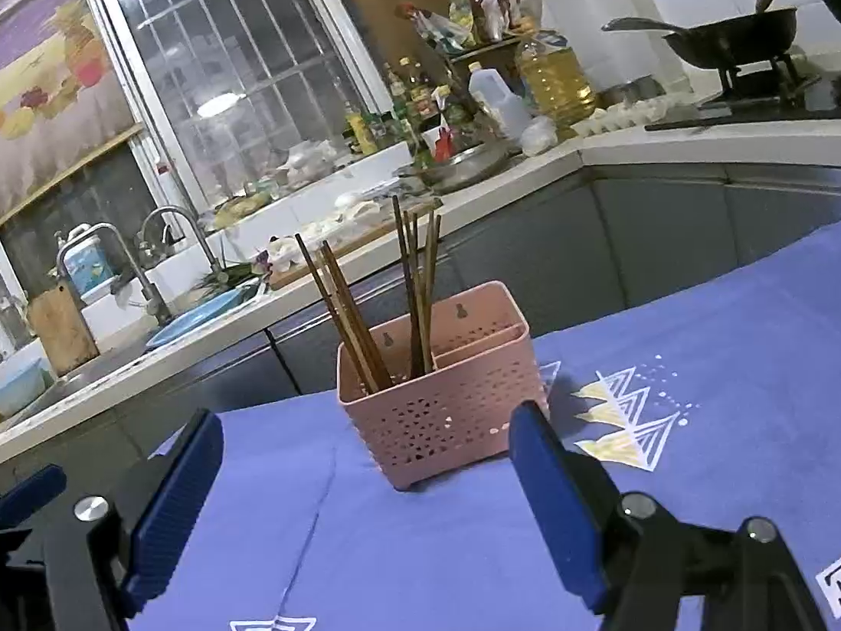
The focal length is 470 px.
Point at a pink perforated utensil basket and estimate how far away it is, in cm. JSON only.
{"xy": [423, 427], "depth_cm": 37.9}
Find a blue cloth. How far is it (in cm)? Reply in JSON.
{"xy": [333, 618], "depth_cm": 29.1}
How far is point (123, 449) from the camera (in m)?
0.881
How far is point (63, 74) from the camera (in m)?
1.221
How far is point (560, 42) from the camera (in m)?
0.998
